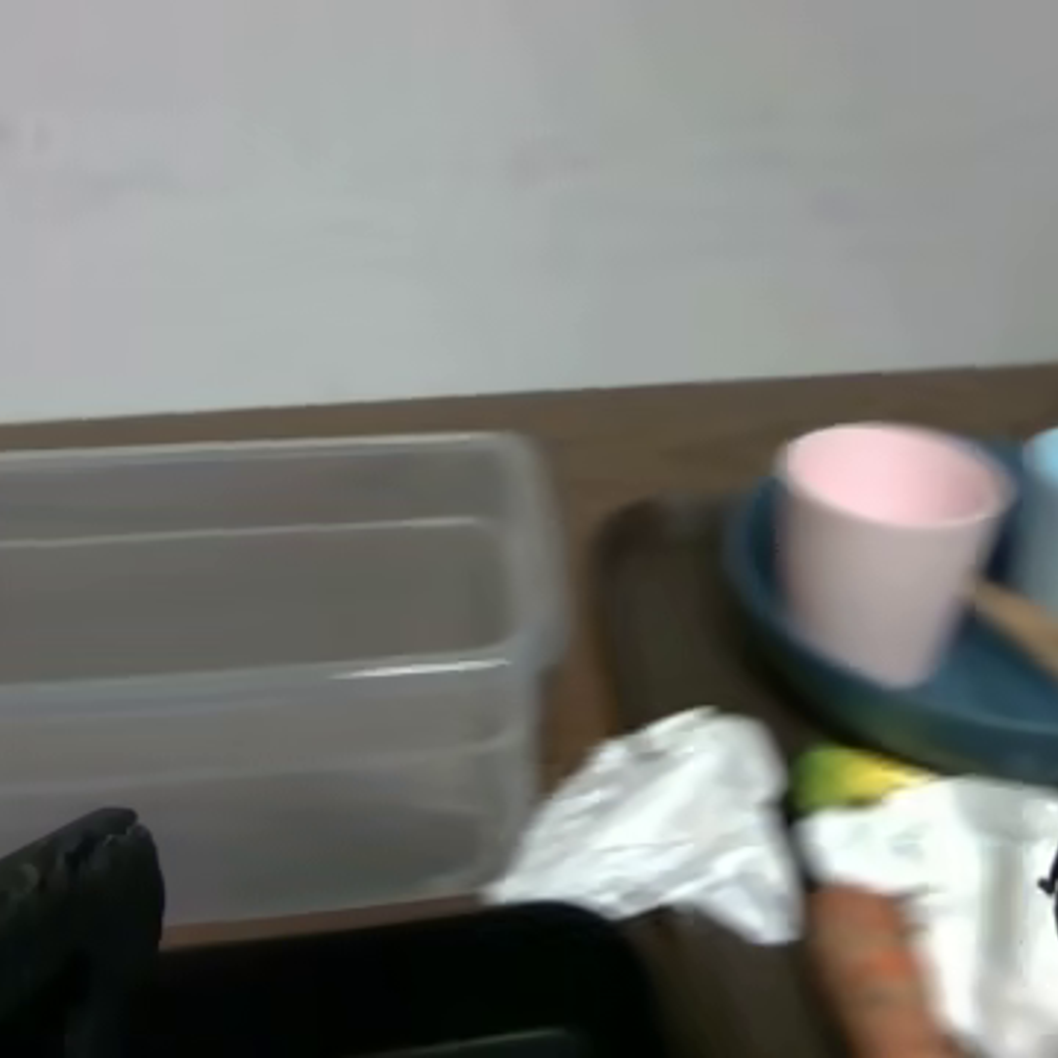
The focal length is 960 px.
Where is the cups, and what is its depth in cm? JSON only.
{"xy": [894, 545], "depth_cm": 31.3}
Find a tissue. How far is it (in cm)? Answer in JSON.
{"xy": [659, 824], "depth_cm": 26.5}
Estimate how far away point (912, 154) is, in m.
0.579
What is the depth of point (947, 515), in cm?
35.0
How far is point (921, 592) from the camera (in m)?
0.326
